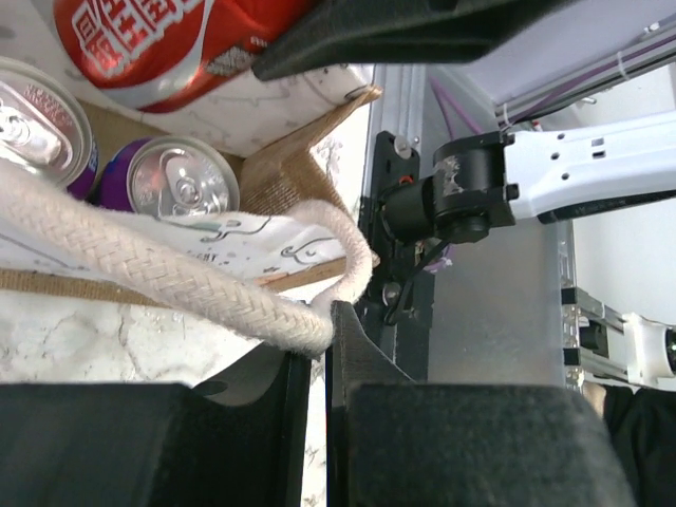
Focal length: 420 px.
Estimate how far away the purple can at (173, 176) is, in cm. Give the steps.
Actual span ~ 5.9 cm
Edges: (102, 176), (235, 176)
Span in pixels = 235 - 102 = 133 px
Distance from the camera = focal length * actual span / span in pixels = 420 * 5.9 / 133 = 18.6 cm
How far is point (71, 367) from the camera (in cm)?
24.9
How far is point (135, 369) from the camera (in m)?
0.272
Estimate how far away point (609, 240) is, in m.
1.965
